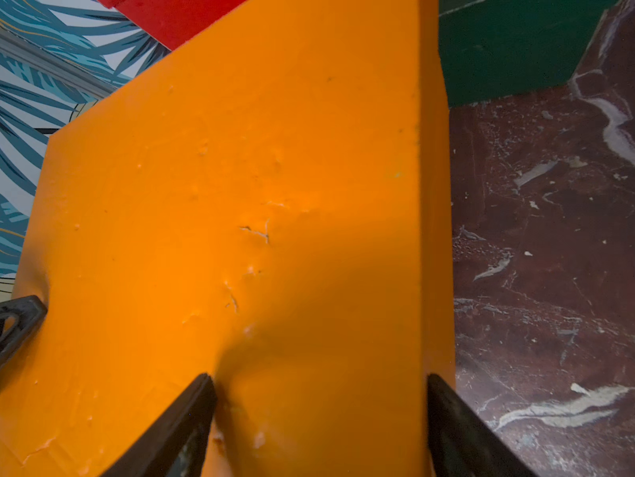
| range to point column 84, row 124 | 21.4 cm. |
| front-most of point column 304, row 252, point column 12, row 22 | Point column 304, row 252. |
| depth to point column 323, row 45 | 10.2 cm. |
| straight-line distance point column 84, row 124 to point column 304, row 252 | 23.8 cm. |
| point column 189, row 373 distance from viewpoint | 11.0 cm. |
